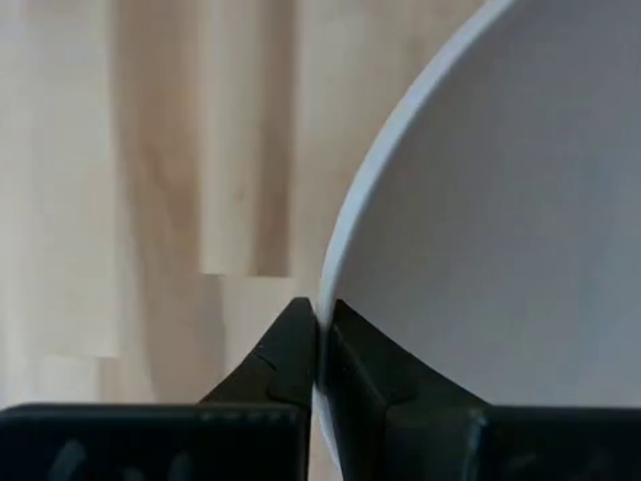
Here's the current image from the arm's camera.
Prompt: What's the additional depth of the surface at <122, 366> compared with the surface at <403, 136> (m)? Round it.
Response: Roughly 0.13 m.

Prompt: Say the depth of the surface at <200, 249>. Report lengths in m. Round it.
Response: Roughly 0.21 m.

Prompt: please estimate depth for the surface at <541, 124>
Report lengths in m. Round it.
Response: Roughly 0.11 m.

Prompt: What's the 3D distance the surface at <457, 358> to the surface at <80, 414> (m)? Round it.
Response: Roughly 0.11 m.

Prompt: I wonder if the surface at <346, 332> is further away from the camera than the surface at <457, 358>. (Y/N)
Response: N.

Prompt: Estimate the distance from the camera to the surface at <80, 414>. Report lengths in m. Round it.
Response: Roughly 0.03 m.

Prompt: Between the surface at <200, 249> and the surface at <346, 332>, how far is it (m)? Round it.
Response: Roughly 0.14 m.

